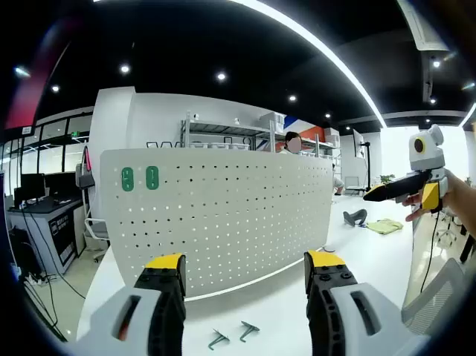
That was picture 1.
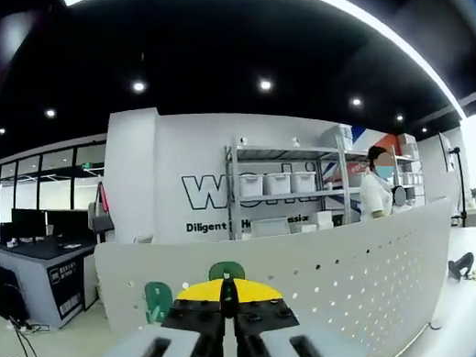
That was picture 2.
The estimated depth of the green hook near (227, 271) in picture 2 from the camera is 124 mm.
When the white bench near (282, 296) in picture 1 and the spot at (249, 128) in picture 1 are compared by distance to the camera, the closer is the white bench near (282, 296) in picture 1.
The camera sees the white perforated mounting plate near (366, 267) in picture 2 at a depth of 180 mm.
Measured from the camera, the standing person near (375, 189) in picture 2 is 1239 mm away.
